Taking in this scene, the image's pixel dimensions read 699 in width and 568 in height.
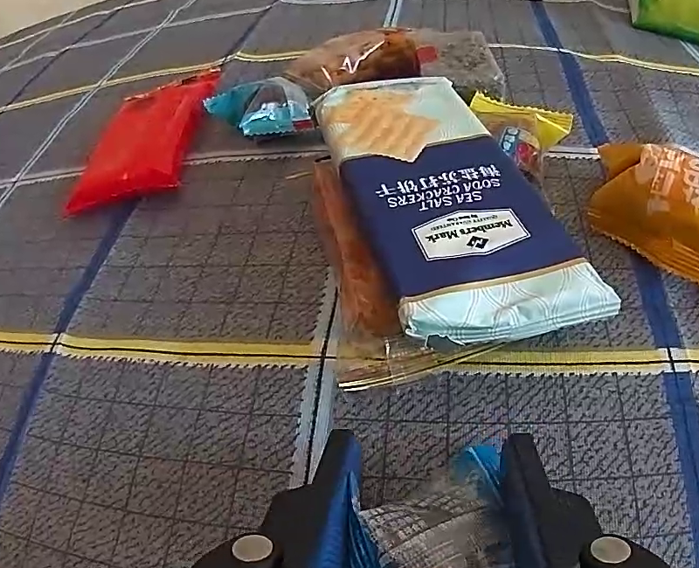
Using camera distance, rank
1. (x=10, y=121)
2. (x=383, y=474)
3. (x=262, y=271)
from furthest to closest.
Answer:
(x=10, y=121)
(x=262, y=271)
(x=383, y=474)

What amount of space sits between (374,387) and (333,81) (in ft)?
0.558

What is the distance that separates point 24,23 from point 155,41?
595 millimetres

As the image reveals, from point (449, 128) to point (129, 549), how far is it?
0.539 ft

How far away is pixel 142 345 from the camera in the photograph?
17.2 cm

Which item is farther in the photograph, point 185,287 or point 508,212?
point 185,287

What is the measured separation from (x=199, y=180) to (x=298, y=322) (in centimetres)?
9.9

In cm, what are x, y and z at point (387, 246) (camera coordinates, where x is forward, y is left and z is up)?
(14.0, -1.0, 1.0)

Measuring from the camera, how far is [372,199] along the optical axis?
15.2 cm

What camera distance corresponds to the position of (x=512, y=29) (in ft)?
1.030

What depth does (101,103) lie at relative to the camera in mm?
318

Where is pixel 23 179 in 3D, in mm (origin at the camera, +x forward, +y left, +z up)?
(270, 194, 62)

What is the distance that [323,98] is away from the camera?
0.193 metres

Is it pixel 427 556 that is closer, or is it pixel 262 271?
pixel 427 556

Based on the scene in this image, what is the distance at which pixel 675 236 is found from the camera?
14.8 cm

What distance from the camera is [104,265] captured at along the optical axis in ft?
0.668

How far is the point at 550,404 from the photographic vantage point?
13.7 cm
